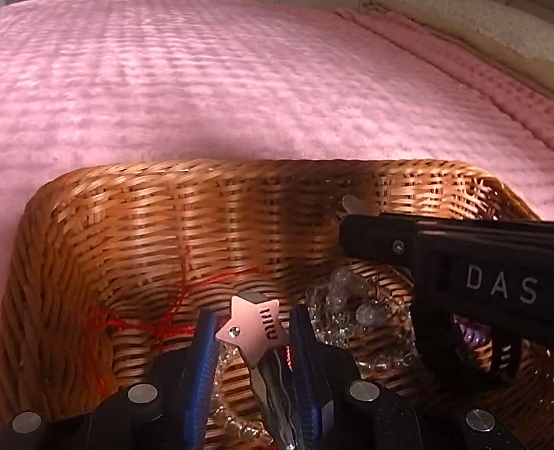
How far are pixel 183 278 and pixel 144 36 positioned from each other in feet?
1.739

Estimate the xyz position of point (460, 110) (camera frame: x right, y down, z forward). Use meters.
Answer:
(0.313, -0.193, 0.580)

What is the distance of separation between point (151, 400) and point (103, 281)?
4.45 inches

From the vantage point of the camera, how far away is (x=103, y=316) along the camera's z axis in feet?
0.526

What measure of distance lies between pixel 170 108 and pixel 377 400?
1.123 feet

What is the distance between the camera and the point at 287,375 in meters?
0.111

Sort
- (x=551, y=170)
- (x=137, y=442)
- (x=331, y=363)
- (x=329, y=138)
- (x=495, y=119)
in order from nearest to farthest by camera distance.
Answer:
1. (x=137, y=442)
2. (x=331, y=363)
3. (x=329, y=138)
4. (x=551, y=170)
5. (x=495, y=119)

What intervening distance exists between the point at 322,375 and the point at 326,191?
5.42 inches

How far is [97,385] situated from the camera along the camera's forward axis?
0.416 ft

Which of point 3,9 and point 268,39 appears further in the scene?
point 3,9

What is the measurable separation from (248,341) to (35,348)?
6.7 cm

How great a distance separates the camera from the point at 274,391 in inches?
4.27

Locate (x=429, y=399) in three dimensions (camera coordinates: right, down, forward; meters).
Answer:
(0.073, 0.082, 0.159)

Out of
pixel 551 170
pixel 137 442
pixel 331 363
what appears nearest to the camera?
pixel 137 442

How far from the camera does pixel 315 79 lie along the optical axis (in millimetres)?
511

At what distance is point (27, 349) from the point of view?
0.304ft

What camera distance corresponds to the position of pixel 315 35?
30.43 inches

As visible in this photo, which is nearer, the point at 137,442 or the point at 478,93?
the point at 137,442

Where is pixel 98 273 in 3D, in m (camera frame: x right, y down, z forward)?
(-0.084, 0.023, 0.166)

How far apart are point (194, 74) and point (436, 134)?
0.313 metres

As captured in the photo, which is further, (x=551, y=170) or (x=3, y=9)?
(x=3, y=9)

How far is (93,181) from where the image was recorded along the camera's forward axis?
0.158m

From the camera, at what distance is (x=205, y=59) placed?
1.619ft
